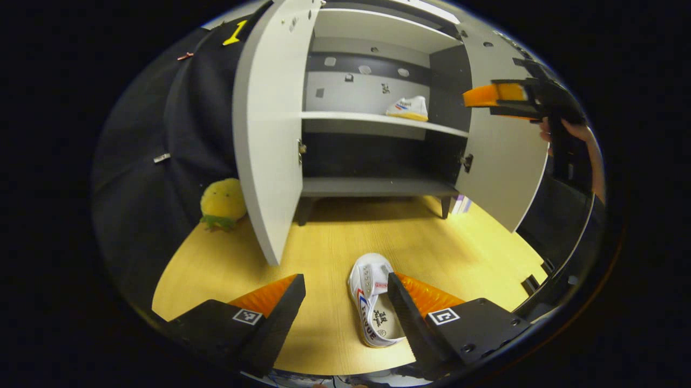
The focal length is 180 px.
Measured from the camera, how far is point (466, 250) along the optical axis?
37.6cm

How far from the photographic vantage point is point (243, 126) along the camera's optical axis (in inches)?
4.32

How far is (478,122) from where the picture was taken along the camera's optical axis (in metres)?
0.312

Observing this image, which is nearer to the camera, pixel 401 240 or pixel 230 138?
pixel 401 240

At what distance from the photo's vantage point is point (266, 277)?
28.3 cm

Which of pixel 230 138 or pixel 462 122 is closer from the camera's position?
pixel 462 122

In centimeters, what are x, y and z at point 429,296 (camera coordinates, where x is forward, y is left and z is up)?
(9.4, -6.2, -8.4)

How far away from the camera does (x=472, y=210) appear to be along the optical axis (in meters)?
0.566

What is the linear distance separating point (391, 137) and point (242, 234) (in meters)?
0.609

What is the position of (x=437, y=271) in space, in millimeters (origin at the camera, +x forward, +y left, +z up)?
(316, -211, -199)

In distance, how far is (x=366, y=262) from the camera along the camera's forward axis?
30.4cm

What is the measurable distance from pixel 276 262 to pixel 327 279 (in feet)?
0.489

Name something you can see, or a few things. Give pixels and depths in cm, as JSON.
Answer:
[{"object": "yellow plush toy", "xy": [223, 203], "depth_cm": 38.1}, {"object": "wooden floor", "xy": [334, 236], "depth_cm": 42.0}, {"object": "shoe cabinet", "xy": [378, 108], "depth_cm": 55.7}]

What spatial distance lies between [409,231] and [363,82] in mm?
597

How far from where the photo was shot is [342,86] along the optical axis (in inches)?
20.05

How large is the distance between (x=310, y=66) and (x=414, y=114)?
1.443 ft

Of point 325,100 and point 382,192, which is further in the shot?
point 325,100

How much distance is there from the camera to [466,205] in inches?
20.88
